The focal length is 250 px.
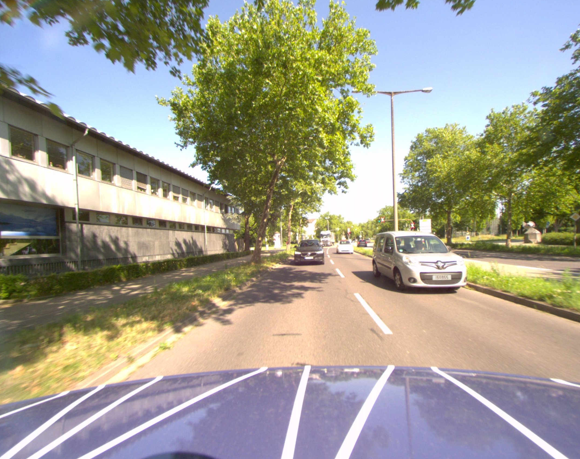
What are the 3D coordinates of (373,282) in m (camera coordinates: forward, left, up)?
(8.89, -3.18, -2.01)

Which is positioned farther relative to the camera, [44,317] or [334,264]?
[334,264]

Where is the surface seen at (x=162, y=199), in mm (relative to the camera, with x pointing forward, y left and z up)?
(22797, 10958, 2567)

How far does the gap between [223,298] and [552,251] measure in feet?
76.0

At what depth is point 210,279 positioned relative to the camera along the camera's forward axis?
431 inches

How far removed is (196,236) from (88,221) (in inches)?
484

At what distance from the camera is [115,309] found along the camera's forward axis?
7.05m

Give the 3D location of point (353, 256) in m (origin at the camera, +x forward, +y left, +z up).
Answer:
(22.39, -6.08, -2.55)

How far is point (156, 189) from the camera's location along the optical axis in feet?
73.8

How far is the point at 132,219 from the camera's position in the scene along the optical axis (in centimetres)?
1987

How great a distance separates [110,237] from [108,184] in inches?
136

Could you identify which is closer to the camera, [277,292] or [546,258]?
[277,292]

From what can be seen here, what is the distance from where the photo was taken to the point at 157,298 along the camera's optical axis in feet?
24.8

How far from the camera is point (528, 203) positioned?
78.8ft

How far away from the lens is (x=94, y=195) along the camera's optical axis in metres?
16.4

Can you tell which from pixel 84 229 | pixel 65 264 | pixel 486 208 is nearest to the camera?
pixel 65 264

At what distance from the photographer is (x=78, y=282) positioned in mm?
9833

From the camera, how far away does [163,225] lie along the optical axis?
93.6 feet

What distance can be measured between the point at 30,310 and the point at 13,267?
23.4 ft

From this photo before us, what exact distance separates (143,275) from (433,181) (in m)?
37.5

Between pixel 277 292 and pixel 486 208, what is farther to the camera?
pixel 486 208

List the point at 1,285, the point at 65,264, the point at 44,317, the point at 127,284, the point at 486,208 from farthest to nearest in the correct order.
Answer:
the point at 486,208, the point at 65,264, the point at 127,284, the point at 1,285, the point at 44,317

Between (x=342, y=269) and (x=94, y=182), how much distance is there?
16012 mm
